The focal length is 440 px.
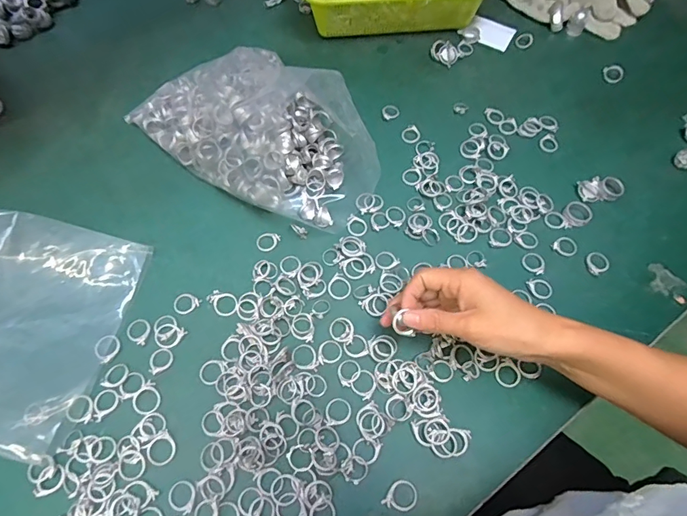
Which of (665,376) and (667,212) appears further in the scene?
(667,212)

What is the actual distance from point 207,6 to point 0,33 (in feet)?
0.910

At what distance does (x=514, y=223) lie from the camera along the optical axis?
18.88 inches

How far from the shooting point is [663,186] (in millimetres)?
515

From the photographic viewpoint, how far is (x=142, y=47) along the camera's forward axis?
604 mm

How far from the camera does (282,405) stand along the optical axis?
381 millimetres

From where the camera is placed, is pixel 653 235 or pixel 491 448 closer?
pixel 491 448

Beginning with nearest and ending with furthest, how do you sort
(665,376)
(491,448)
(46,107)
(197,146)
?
1. (665,376)
2. (491,448)
3. (197,146)
4. (46,107)

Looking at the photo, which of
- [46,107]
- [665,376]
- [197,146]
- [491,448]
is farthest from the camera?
[46,107]

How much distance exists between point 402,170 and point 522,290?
0.620 ft

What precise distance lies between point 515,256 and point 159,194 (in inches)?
15.45

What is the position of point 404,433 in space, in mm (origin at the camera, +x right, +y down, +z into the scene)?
(52, 151, 372)

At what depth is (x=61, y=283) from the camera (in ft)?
1.358

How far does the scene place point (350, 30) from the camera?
2.057 feet

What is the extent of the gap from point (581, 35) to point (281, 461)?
0.698m

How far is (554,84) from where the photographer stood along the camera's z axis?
603 mm

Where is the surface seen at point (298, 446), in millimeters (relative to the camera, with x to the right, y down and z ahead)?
(-38, 160, 364)

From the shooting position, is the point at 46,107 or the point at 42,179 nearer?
the point at 42,179

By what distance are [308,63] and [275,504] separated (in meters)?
0.531

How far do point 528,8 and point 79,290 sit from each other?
71.1 centimetres

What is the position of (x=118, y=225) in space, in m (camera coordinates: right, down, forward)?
(-0.239, -0.034, 0.461)

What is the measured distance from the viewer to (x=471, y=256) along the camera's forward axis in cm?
46.2

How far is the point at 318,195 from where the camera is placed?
48.6cm
